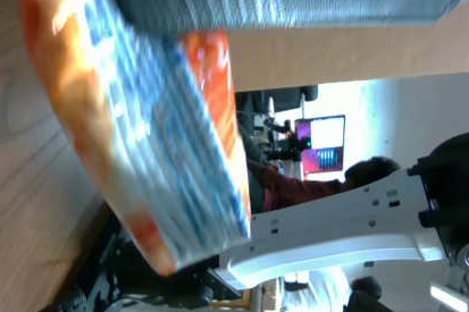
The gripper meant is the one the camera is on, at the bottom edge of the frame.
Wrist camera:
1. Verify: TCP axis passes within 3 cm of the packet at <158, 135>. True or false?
False
